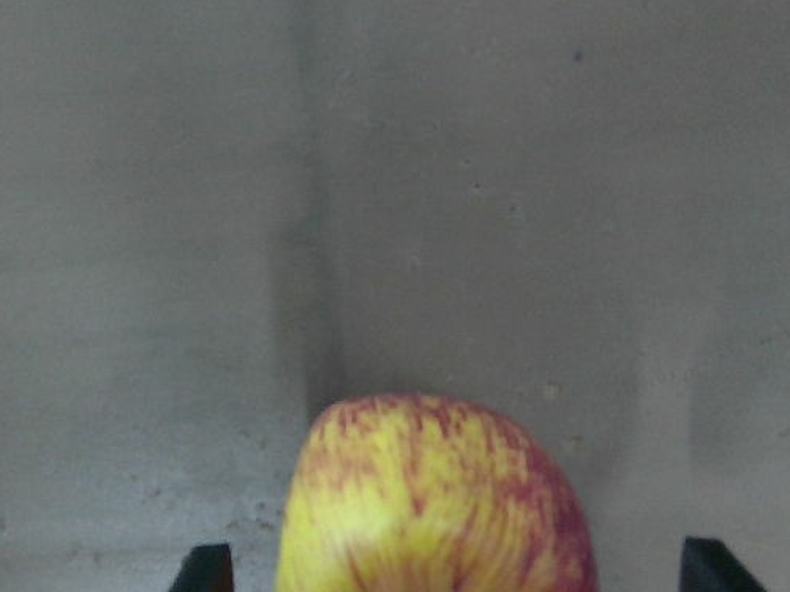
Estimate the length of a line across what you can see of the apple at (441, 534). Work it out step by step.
Real span ~ 5.1 cm
Edge pixels: (282, 534), (588, 534)
Apparent span = 588 - 282 = 306 px
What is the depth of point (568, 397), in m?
0.17
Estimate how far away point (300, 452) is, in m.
0.17
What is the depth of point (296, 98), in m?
0.17
